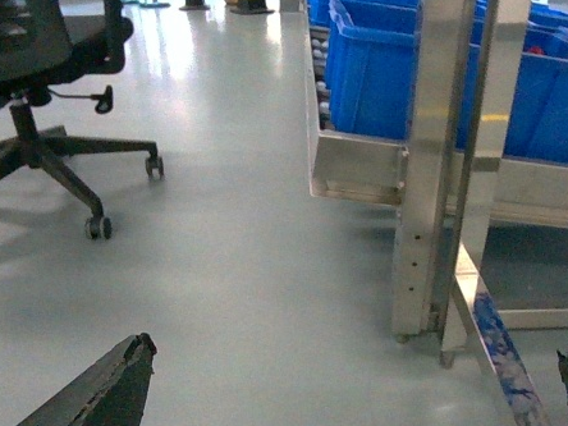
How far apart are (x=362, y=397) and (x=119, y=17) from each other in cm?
105.7

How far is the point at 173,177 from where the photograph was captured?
1.570m

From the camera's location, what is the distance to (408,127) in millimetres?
733

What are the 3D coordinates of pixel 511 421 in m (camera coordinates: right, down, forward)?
(0.242, 0.223, 0.525)

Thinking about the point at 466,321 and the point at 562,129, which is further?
the point at 562,129

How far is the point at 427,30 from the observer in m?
0.648

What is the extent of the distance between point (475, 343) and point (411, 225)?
20.7cm

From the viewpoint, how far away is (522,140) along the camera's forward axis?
82.5 centimetres

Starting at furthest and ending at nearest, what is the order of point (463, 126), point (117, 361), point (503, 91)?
1. point (463, 126)
2. point (503, 91)
3. point (117, 361)

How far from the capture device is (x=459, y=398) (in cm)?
80.1

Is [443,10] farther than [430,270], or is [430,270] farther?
[430,270]

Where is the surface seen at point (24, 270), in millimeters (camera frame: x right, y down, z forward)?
(-574, 129, 1156)

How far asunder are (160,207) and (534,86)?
96.9 centimetres

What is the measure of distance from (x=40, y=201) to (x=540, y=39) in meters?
1.313

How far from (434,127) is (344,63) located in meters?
0.178

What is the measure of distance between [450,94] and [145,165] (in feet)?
3.596

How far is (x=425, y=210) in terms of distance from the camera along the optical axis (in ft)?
2.514

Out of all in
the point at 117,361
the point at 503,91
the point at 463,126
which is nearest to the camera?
the point at 117,361

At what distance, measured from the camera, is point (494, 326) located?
0.650m

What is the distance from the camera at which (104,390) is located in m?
0.084

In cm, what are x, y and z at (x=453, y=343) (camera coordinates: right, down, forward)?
(27.8, 21.4, 81.8)

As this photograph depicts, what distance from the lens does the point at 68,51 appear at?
1.132 m
